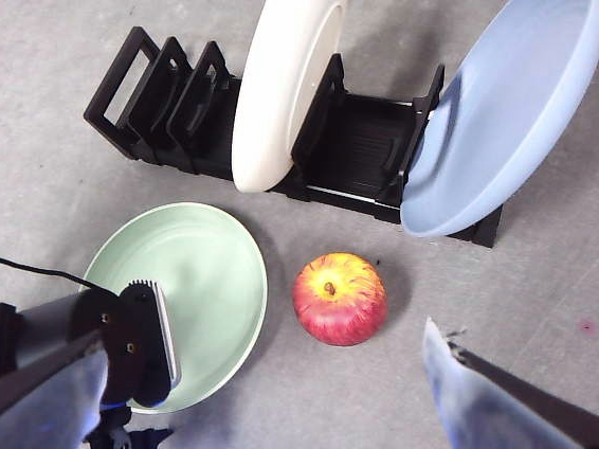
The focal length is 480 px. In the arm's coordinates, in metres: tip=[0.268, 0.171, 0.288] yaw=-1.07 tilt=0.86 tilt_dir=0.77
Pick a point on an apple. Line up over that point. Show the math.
Apple: at (338, 299)
Spot straight below the gripper: (369, 435)
Error right in the picture ≈ -0.008 m
Error up in the picture ≈ 0.089 m
Picture right, in the arm's axes = (cos(yaw), sin(yaw)) = (cos(-1.07), sin(-1.07)) = (0.480, -0.877)
Picture up, in the arm's axes = (-sin(yaw), cos(yaw)) = (0.877, 0.480)
Move = error right × picture right + error up × picture up = -0.008 × (0.480, -0.877) + 0.089 × (0.877, 0.480) = (0.074, 0.050) m
Target = tip + move = (0.268, 0.171) + (0.074, 0.050) = (0.342, 0.221) m
Distance to move = √(0.074² + 0.050²) = 0.089 m
Lined up before the move (within 0.02 m)? 0.089 ≥ 0.02, so no
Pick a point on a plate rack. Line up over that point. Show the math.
Plate rack: at (356, 138)
Spot straight below the gripper: (369, 435)
Error right in the picture ≈ 0.011 m (measured parallel to the ground, though from here the point appears left of the landing spot)
Error up in the picture ≈ 0.271 m
Picture right, in the arm's axes = (cos(yaw), sin(yaw)) = (cos(-1.07), sin(-1.07)) = (0.480, -0.877)
Picture up, in the arm's axes = (-sin(yaw), cos(yaw)) = (0.877, 0.480)
Move = error right × picture right + error up × picture up = 0.011 × (0.480, -0.877) + 0.271 × (0.877, 0.480) = (0.243, 0.120) m
Target = tip + move = (0.268, 0.171) + (0.243, 0.120) = (0.511, 0.291) m
Distance to move = √(0.243² + 0.120²) = 0.271 m
Lined up before the move (within 0.02 m)? 0.271 ≥ 0.02, so no
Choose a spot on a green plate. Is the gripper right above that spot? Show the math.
Green plate: at (197, 275)
Spot straight below the gripper: (369, 435)
Error right in the picture ≈ -0.155 m
Error up in the picture ≈ 0.150 m
Picture right, in the arm's axes = (cos(yaw), sin(yaw)) = (cos(-1.07), sin(-1.07)) = (0.480, -0.877)
Picture up, in the arm's axes = (-sin(yaw), cos(yaw)) = (0.877, 0.480)
Move = error right × picture right + error up × picture up = -0.155 × (0.480, -0.877) + 0.150 × (0.877, 0.480) = (0.057, 0.208) m
Target = tip + move = (0.268, 0.171) + (0.057, 0.208) = (0.325, 0.379) m
Distance to move = √(0.057² + 0.208²) = 0.216 m
Lined up (within 0.02 m)? 0.216 ≥ 0.02, so no
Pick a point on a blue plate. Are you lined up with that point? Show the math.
Blue plate: at (498, 117)
Spot straight below the gripper: (369, 435)
Error right in the picture ≈ 0.119 m
Error up in the picture ≈ 0.207 m
Picture right, in the arm's axes = (cos(yaw), sin(yaw)) = (cos(-1.07), sin(-1.07)) = (0.480, -0.877)
Picture up, in the arm's axes = (-sin(yaw), cos(yaw)) = (0.877, 0.480)
Move = error right × picture right + error up × picture up = 0.119 × (0.480, -0.877) + 0.207 × (0.877, 0.480) = (0.239, -0.005) m
Target = tip + move = (0.268, 0.171) + (0.239, -0.005) = (0.507, 0.166) m
Distance to move = √(0.239² + (-0.005)²) = 0.239 m
Lined up (within 0.02 m)? 0.239 ≥ 0.02, so no
